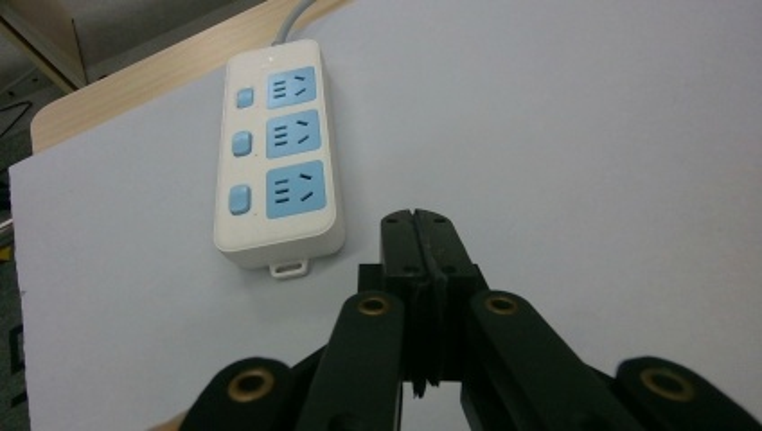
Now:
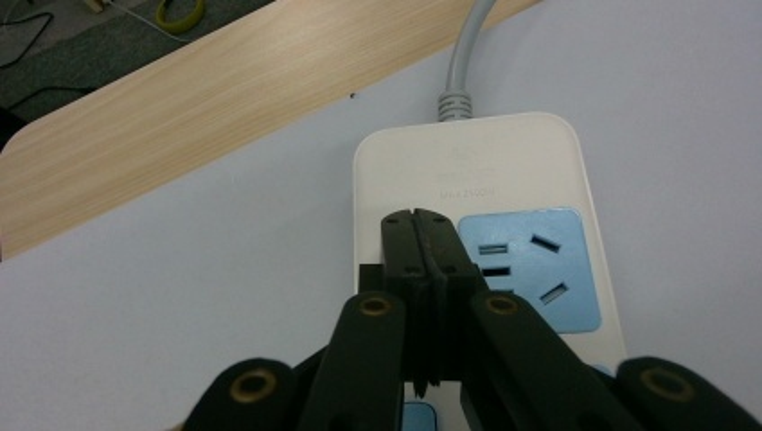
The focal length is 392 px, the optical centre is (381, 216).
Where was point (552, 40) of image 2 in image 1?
[336, 27]
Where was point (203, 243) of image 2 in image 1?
[159, 126]
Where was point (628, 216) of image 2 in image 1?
[360, 88]
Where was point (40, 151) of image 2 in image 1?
[60, 114]
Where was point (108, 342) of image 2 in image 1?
[106, 172]
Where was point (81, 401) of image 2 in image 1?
[91, 197]
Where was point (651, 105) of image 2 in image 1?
[376, 47]
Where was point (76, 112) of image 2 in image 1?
[84, 93]
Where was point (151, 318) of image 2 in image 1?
[130, 159]
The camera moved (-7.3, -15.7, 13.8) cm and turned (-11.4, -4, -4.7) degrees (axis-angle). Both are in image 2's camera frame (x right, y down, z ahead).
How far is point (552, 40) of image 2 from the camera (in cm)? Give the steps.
Same point in image 1: (336, 27)
Lens distortion: small
Without the rotation = (336, 27) rotated by (11.4, 4, 4.7) degrees = (381, -82)
Disparity in x = 381 - 552 = -171 px
Pixels from centre = 381 - 381 = 0 px
Depth = (focal length * move right - pixels from centre * move ahead) / disparity = (392 * (-7.3) - 0 * 13.8) / (-171) = (-2861.6 - 0) / (-171) = -2861.6 / (-171) = 16.7 cm
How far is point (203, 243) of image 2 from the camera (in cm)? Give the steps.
Same point in image 1: (159, 126)
Lens distortion: small
Without the rotation = (159, 126) rotated by (11.4, 4, 4.7) degrees = (191, 26)
Disparity in y = 26 - 243 = -217 px
Pixels from centre = 26 - 216 = -190 px
Depth = (focal length * move down - pixels from centre * move ahead) / disparity = (392 * (-15.7) - (-190) * 13.8) / (-217) = (-6154.4 - (-2622)) / (-217) = -3532.4 / (-217) = 16.3 cm
